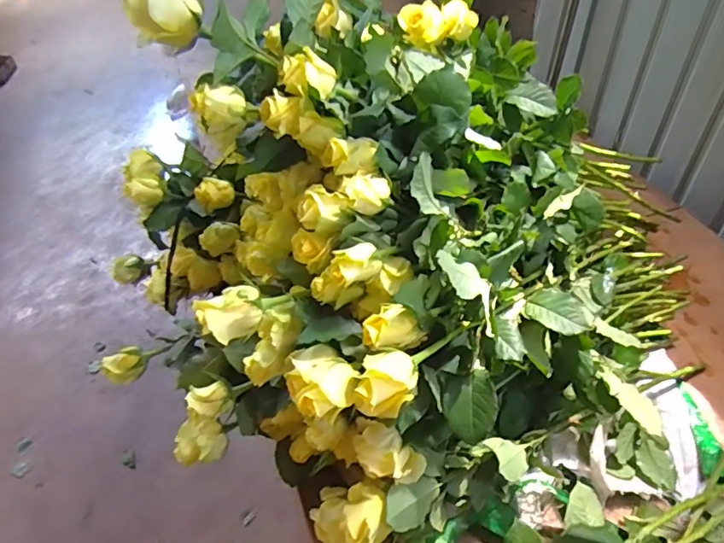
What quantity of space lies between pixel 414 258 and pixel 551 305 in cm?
16.4

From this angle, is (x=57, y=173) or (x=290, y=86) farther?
(x=57, y=173)

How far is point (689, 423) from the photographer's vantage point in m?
0.655

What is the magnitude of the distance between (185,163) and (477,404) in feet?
1.951

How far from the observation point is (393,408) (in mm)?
410

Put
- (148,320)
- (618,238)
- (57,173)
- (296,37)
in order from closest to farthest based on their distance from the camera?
(296,37), (618,238), (148,320), (57,173)

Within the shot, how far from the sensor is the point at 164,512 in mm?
1358

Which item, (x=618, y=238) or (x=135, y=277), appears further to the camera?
(x=135, y=277)

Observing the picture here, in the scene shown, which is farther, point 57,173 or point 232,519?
point 57,173

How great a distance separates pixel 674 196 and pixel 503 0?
4.073 feet

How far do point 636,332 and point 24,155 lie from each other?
2703mm

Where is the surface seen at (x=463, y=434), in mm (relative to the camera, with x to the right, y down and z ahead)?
(90, 145, 442)

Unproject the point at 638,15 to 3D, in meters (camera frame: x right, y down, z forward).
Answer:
(0.648, -0.600, 1.139)

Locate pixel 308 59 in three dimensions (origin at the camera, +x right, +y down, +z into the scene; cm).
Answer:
(-5.1, -20.6, 49.7)

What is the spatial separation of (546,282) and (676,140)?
0.811 meters

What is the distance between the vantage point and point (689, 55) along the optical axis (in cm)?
104.2

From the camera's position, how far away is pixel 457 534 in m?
0.532

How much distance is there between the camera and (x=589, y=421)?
1.987 feet

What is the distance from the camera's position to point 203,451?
569mm

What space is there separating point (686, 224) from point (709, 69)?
13.52 inches

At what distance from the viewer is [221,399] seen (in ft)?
1.869

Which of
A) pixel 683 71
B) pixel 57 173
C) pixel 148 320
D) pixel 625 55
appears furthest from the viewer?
pixel 57 173

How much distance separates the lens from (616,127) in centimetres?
129.3
